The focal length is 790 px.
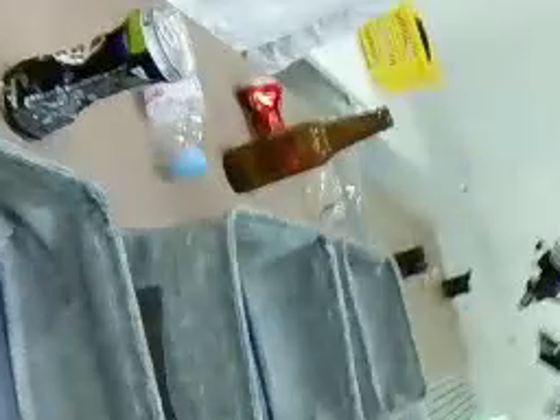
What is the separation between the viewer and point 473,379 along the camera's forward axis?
3.25 m

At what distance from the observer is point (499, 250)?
10.841ft

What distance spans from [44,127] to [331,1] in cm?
57.3

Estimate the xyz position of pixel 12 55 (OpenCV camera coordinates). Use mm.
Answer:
(-200, -117, 565)

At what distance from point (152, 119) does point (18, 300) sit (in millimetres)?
316

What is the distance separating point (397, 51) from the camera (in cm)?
248.0

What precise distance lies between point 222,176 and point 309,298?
0.17 m

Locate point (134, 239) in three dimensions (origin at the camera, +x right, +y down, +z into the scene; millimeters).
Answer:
(-105, 21, 567)

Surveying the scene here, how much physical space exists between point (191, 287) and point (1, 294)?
0.13m

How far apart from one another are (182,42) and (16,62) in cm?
12.0

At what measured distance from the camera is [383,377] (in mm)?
1126

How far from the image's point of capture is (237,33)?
1039mm

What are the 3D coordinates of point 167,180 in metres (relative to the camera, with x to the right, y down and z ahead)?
(-0.107, -0.029, 0.746)

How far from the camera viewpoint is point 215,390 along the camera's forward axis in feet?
1.71

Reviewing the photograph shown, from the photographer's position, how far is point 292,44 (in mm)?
1109

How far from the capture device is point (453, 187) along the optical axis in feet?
11.10

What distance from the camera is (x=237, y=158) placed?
0.89 m

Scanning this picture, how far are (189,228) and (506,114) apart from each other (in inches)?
117.23
